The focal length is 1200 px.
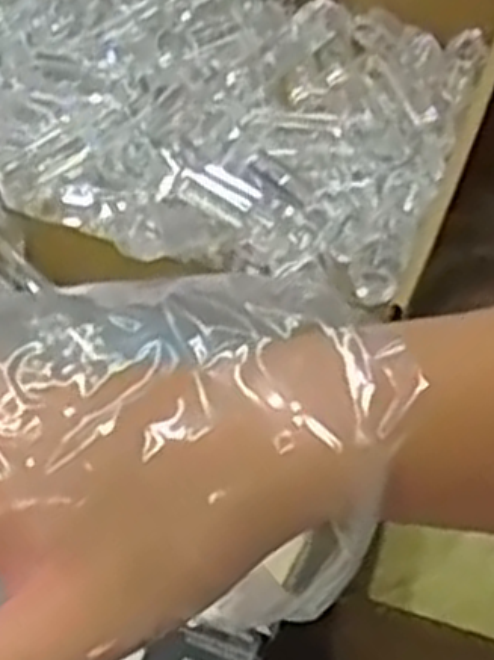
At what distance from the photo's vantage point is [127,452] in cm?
23.3

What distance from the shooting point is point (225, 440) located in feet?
0.777

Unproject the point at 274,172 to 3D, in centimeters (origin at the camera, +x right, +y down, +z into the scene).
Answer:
(1.2, -7.1, 54.7)

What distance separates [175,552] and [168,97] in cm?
43.6

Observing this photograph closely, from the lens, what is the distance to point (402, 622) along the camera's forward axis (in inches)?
23.62

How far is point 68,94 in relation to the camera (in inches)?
22.80

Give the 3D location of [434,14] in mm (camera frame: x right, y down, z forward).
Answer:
(107, -183, 712)

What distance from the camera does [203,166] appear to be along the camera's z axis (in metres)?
0.533

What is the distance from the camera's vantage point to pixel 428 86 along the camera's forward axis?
0.647 meters

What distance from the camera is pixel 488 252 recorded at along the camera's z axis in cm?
89.8

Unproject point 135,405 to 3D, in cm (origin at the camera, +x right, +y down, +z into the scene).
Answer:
(-2.2, 1.5, 23.5)

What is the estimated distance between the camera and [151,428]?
23.4 centimetres

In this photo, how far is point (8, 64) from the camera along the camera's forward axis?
0.570m

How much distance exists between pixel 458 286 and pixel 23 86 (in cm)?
43.0
